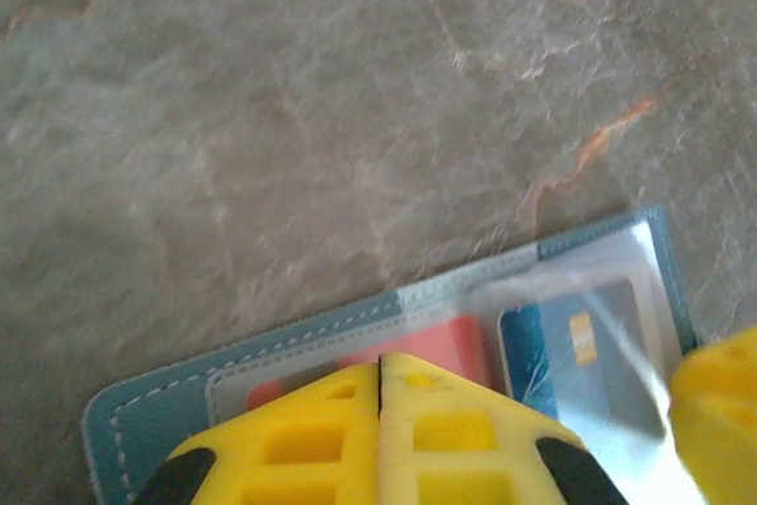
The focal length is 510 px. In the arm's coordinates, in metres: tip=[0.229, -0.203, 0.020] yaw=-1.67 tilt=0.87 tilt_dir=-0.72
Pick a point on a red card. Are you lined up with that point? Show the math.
Red card: pixel (428, 342)
Where the gripper would land if it went straight down: (358, 377)
Gap right in the image ≈ 0.015 m
Gap up in the image ≈ 0.007 m
Image right, in the arm's axes = (cos(yaw), sin(yaw)) = (cos(-1.67), sin(-1.67)) = (-0.099, -0.995)
Image up, in the arm's axes = (-sin(yaw), cos(yaw)) = (0.995, -0.099)
Move = gap right × image right + gap up × image up = 0.015 × (-0.099, -0.995) + 0.007 × (0.995, -0.099) = (0.005, -0.016) m
Target = tip + move = (0.229, -0.203) + (0.005, -0.016) = (0.234, -0.219) m
Length of the move = √(0.005² + (-0.016)²) = 0.017 m
Lined up (within 0.02 m)? 0.017 < 0.02, so yes
